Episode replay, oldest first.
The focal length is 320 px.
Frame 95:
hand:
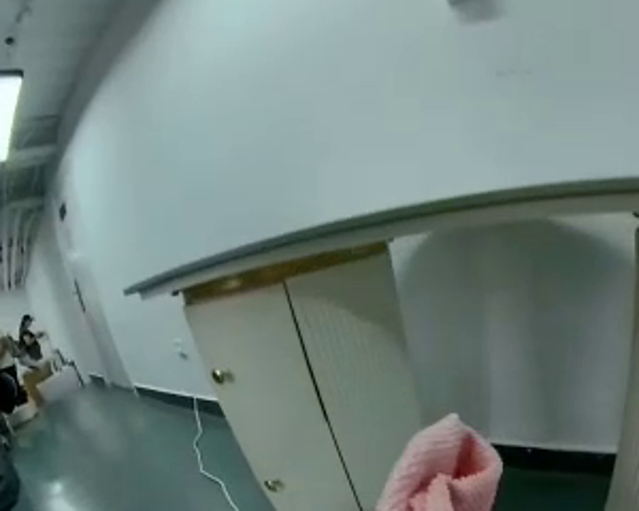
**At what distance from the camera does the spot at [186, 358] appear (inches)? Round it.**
Somewhere near 70 in.

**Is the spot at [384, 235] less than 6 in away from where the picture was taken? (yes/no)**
no

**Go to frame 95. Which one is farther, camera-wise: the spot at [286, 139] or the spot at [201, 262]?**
I think the spot at [286, 139].

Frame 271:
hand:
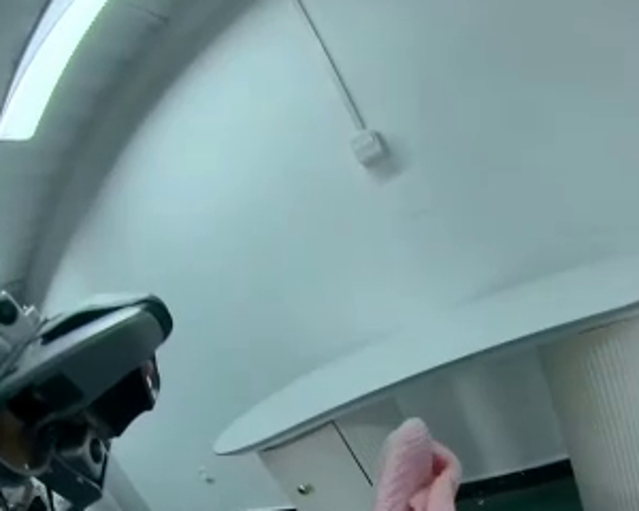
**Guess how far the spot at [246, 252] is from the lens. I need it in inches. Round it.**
The camera is 52 in from the spot at [246, 252].

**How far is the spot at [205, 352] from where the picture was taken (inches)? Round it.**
It's about 59 in away.

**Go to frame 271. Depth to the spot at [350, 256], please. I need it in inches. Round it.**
44 in from the camera.

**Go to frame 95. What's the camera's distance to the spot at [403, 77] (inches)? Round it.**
It's roughly 31 in from the lens.

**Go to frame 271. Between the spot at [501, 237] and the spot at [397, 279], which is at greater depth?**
The spot at [397, 279] is farther.

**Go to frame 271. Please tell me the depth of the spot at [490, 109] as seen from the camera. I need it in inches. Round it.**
Estimated at 34 in.

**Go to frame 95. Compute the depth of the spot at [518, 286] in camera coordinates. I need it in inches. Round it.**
Maybe 27 in.

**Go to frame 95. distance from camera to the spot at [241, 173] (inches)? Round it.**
I'd estimate 48 in.

